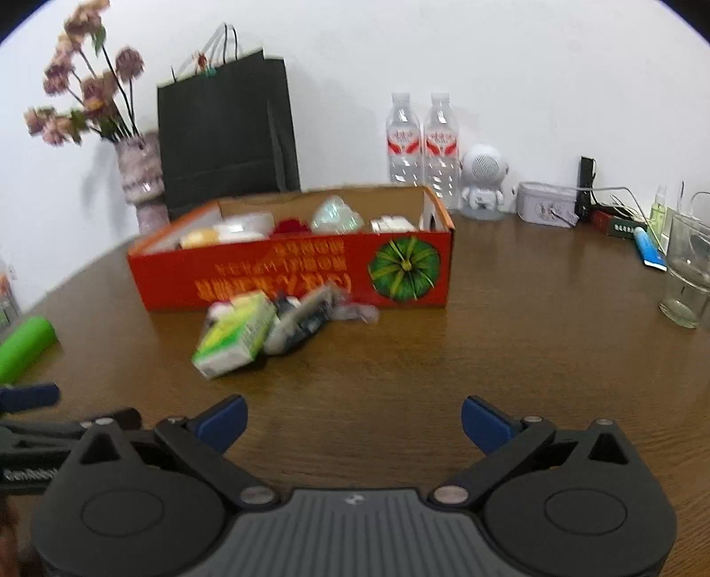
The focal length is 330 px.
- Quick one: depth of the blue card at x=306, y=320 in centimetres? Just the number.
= 25.2
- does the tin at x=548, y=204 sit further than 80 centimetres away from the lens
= nope
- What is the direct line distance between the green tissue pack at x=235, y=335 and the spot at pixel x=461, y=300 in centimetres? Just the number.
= 19.9
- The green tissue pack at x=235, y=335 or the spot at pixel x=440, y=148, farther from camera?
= spot at pixel x=440, y=148
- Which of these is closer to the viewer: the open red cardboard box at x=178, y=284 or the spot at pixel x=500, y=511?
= spot at pixel x=500, y=511
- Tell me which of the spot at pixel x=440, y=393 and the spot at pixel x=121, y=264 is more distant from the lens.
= spot at pixel x=121, y=264
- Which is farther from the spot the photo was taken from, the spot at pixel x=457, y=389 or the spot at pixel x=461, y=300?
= spot at pixel x=461, y=300
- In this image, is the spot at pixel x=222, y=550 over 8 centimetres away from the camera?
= nope
